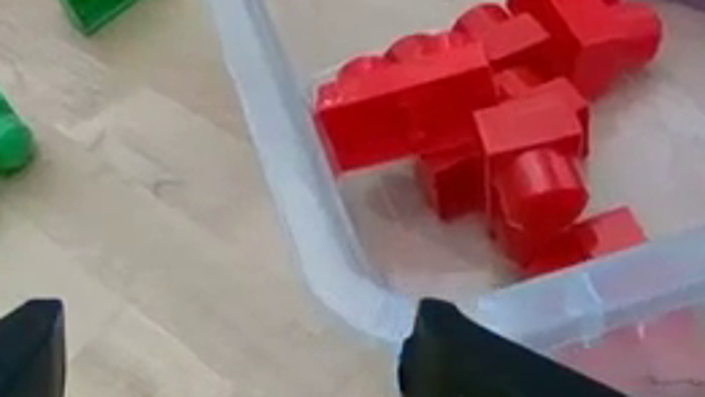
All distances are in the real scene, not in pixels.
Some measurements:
Please determine how far apart the spot at pixel (x=128, y=328) and the spot at pixel (x=309, y=330) are. Reply in plain English.
roughly 7.8 centimeters

Camera distance of the spot at pixel (x=490, y=260)? Reply in plain English.
Around 35.2 centimeters.

Tell me the distance from the viewpoint to the spot at pixel (x=131, y=333). Reply in plain English.
It's about 36.0 centimeters away.

Estimate how far from the lens the spot at pixel (x=584, y=252) is. Reply in plain English.
Around 31.7 centimeters.

How far off is the spot at pixel (x=490, y=260) from the spot at pixel (x=609, y=133)? Reply in plain English.
Just about 7.3 centimeters.

I want to know how far the spot at pixel (x=128, y=328) is from the camera. Reply in plain English.
The spot at pixel (x=128, y=328) sits about 36.2 centimeters away.

Check whether the distance from the camera to the spot at pixel (x=309, y=330) is below 90 centimeters. Write 1 for yes and 0 for no.
1

the depth at the spot at pixel (x=576, y=106)? Reply in plain English.
Looks like 33.4 centimeters.

